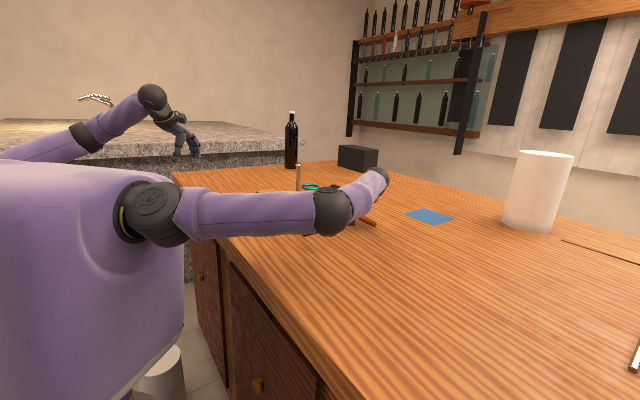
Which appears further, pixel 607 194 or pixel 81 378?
pixel 607 194

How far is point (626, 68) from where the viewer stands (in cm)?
284.0

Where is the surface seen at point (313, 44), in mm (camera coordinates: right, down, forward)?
(-114, -2720, 4944)

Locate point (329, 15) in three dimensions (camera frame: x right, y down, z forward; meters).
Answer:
(0.167, -3.242, 4.966)

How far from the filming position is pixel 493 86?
3833mm

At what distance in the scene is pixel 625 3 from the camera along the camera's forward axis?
8.670ft

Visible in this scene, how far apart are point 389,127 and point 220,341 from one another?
15.166ft

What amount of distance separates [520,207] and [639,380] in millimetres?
627

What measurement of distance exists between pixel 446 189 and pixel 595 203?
3062 mm

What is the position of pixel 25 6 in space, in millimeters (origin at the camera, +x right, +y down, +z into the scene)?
(-3076, -2021, 2952)

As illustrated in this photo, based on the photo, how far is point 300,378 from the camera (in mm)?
613

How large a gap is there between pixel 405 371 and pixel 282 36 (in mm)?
5138

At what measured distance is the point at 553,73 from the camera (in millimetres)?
3305

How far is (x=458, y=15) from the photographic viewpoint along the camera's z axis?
386.0 cm

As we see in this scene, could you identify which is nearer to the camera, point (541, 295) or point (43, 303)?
point (43, 303)

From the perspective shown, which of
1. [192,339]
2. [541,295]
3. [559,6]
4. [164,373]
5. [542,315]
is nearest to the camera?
[542,315]

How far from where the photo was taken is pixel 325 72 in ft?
17.188

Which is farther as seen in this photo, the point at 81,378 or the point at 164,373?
the point at 164,373

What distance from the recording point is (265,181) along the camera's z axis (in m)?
1.430

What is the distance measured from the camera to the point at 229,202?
505mm

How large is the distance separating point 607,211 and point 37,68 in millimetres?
6531

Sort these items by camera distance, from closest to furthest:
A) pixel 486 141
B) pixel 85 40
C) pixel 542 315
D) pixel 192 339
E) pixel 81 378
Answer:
pixel 81 378, pixel 542 315, pixel 192 339, pixel 85 40, pixel 486 141

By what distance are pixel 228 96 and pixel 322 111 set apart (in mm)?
1816
